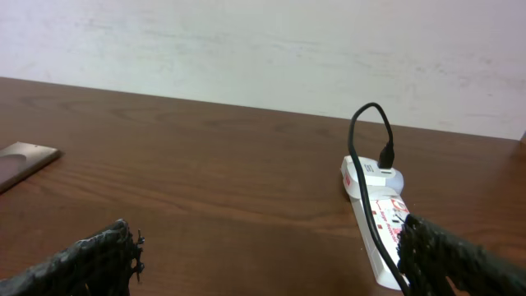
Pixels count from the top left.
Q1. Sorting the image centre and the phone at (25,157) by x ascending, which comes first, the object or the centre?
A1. the object

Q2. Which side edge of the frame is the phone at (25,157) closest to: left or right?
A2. left

